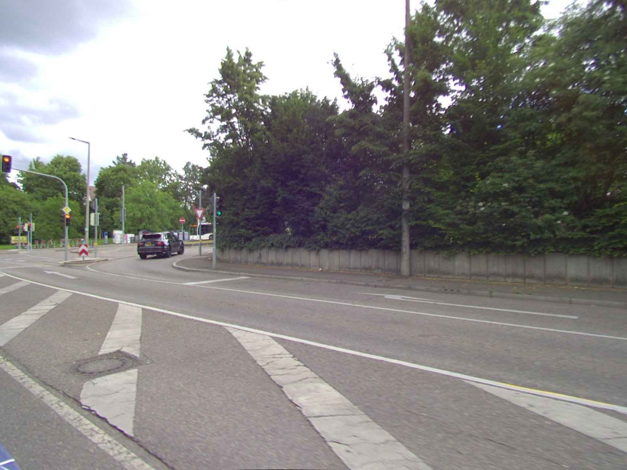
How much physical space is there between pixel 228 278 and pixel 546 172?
10.4 m

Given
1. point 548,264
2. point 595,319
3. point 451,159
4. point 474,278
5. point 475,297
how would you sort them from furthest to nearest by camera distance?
1. point 451,159
2. point 474,278
3. point 548,264
4. point 475,297
5. point 595,319

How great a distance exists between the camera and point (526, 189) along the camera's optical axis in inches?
440

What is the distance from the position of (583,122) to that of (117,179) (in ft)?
263

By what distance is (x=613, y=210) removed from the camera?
10.2 metres

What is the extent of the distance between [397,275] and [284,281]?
4030 mm

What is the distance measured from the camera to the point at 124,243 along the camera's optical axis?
5907 cm

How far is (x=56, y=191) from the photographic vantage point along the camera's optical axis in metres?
65.6

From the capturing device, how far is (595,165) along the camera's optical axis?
33.5 ft

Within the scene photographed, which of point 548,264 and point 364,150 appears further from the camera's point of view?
point 364,150

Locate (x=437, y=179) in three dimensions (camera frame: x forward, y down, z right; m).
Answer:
(12.75, -1.71, 3.93)

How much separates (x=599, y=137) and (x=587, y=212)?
196 cm

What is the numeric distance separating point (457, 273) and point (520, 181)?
344 cm

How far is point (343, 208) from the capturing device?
50.4 ft

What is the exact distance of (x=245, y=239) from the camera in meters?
19.0

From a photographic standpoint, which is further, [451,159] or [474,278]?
[451,159]

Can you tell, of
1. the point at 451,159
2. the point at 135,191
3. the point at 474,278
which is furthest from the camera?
the point at 135,191

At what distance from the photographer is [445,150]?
12.4 m

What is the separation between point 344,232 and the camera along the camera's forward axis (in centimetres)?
1493

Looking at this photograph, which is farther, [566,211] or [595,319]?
[566,211]

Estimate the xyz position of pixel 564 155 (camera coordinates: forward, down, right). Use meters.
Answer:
(12.25, -2.31, 7.44)

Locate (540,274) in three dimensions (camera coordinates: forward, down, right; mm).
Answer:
(11536, 1088, 6373)

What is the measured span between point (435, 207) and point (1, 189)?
241ft
